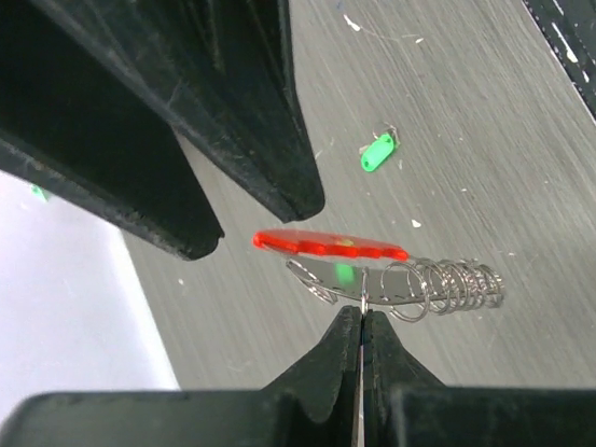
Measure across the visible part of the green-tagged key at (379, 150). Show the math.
Real size ≈ 4.7 cm
Edge pixels: (363, 166), (394, 137)
Apparent size = √((394 - 363)² + (166 - 137)²) = 42 px
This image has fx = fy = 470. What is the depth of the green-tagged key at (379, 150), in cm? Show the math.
Distance from the camera = focal length · real size / apparent size = 470 · 4.7 / 42 = 52.6 cm
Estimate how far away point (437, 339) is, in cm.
49.1
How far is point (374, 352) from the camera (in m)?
0.102
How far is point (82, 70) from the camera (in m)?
0.099
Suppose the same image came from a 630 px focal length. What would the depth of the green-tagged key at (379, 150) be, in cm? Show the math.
Distance from the camera = focal length · real size / apparent size = 630 · 4.7 / 42 = 70.5 cm
